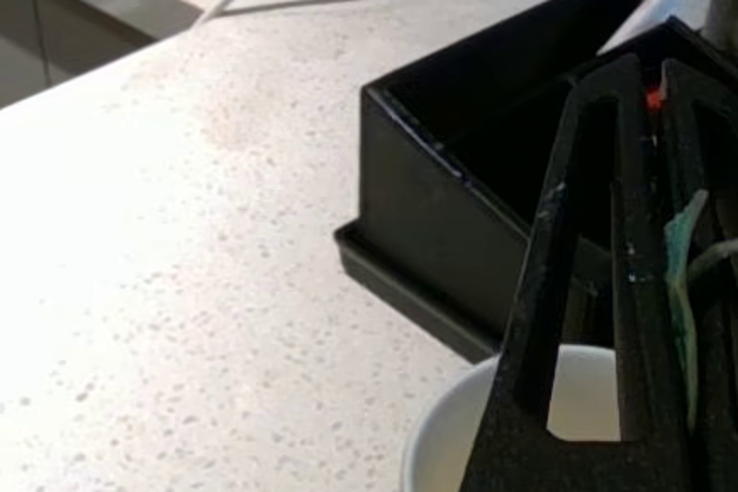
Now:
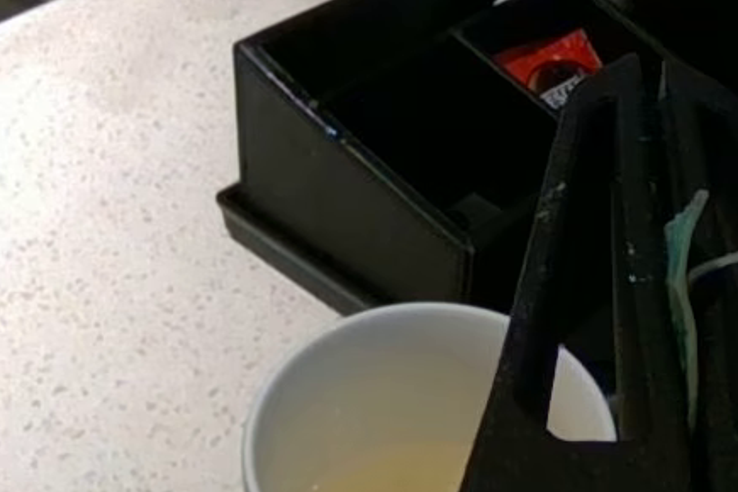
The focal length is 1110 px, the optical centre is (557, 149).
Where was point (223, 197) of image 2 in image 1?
[339, 234]
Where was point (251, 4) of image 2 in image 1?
[354, 44]
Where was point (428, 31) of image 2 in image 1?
[538, 75]
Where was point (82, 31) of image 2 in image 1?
[195, 69]
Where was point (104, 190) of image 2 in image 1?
[223, 225]
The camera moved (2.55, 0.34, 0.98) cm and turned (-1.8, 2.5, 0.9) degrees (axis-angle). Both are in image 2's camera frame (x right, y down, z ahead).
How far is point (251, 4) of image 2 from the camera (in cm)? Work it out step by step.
Same point in image 1: (354, 44)
Lens distortion: small
With the camera's turn undone = (354, 44) rotated by (1.8, -2.5, -0.9) degrees = (301, 11)
Parallax in x = 301 - 251 = 50 px
Pixels from centre = 301 - 557 = -256 px
Depth = (focal length · move right - pixels from centre · move ahead) / parallax = (1110 · 2.55 - (-256) · 0.98) / 50 = (2830.5 - (-250.88)) / 50 = 3081.38 / 50 = 61.6 cm
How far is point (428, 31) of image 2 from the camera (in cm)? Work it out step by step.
Same point in image 1: (538, 75)
Lens distortion: small
With the camera's turn undone = (538, 75) rotated by (1.8, -2.5, -0.9) degrees = (488, 40)
Parallax in x = 488 - 428 = 60 px
Pixels from centre = 488 - 557 = -69 px
Depth = (focal length · move right - pixels from centre · move ahead) / parallax = (1110 · 2.55 - (-69) · 0.98) / 60 = (2830.5 - (-67.62)) / 60 = 2898.12 / 60 = 48.3 cm
